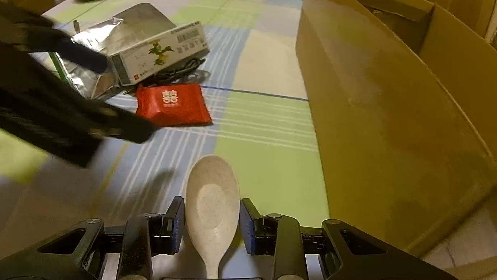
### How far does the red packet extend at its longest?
Around 6.4 cm.

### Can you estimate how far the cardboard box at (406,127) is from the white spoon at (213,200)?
Around 10.7 cm.

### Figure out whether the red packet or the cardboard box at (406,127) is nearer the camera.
The cardboard box.

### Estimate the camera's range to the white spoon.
Around 15.0 cm.

